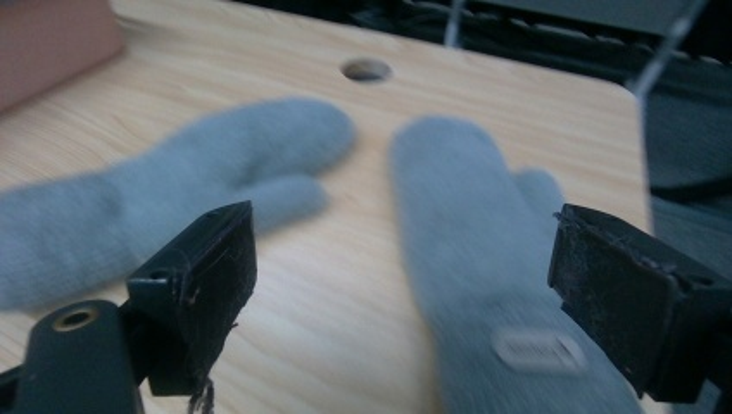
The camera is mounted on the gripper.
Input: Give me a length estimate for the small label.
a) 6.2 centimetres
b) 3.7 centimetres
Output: b
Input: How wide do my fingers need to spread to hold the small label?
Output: 1.7 centimetres
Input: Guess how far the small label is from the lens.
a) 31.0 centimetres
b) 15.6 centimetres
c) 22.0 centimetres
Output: b
